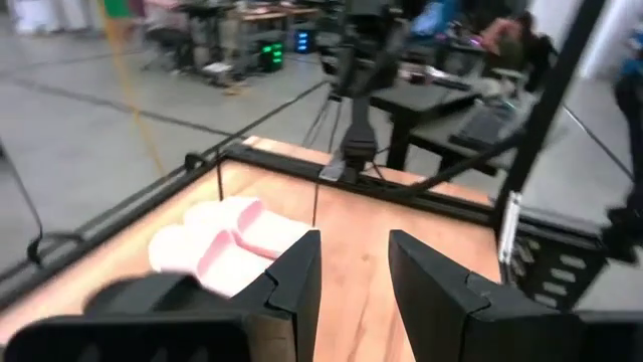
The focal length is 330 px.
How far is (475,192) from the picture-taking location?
0.910m

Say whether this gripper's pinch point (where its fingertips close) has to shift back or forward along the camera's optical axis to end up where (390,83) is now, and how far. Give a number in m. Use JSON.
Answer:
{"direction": "forward", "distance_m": 0.383}

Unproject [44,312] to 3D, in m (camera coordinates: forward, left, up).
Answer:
(0.476, 0.414, -0.188)

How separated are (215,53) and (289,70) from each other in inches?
47.21

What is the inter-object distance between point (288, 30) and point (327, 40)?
5.166m

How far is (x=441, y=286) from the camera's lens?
6.7 cm

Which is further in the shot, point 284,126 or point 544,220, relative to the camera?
point 284,126

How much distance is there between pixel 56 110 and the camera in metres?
3.228

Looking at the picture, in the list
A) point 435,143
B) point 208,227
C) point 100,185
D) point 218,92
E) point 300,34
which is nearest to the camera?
point 208,227

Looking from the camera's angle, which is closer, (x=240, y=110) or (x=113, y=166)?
(x=113, y=166)

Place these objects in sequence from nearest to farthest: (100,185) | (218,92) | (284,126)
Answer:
(100,185) < (284,126) < (218,92)

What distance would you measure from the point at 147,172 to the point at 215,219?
2256mm

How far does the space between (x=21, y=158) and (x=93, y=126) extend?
70.3 cm

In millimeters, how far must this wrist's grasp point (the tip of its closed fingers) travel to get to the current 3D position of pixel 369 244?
593

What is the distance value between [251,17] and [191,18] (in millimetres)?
781

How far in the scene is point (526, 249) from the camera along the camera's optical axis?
70.7 centimetres

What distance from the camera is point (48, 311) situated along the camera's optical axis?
47.8 cm

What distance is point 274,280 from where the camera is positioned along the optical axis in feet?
0.228

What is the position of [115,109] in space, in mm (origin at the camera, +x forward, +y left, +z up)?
(3427, 2226, 804)

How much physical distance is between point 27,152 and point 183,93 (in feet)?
6.015

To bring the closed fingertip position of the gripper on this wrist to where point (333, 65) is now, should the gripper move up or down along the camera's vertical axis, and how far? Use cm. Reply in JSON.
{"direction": "up", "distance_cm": 21.3}

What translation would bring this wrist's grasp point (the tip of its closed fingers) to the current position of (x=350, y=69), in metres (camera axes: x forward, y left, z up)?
(0.387, -0.029, 0.194)

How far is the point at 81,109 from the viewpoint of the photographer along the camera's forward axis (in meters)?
3.322

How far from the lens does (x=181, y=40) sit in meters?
4.389

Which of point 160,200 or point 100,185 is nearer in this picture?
point 160,200

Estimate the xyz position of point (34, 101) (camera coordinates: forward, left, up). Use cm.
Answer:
(335.3, 301.9, 87.2)

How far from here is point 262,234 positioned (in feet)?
1.885
